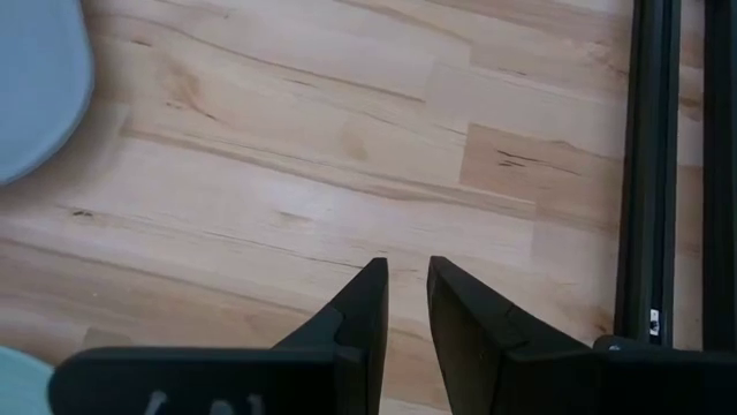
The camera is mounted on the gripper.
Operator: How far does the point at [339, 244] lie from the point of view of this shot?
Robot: 22.3 cm.
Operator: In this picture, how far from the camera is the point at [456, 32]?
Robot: 26.2 cm.
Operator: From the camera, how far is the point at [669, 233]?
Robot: 21.4 cm.
